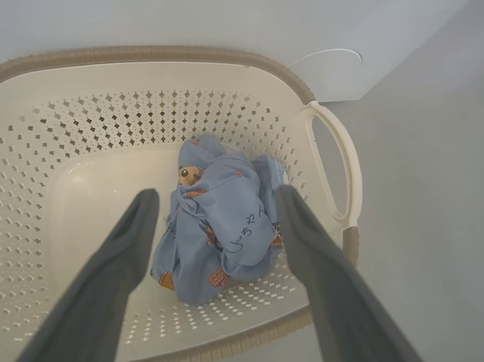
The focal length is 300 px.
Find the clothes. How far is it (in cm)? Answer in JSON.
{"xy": [220, 222], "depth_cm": 25.4}
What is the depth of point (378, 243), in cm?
37.4
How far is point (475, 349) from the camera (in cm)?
32.8
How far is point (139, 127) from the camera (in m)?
0.346
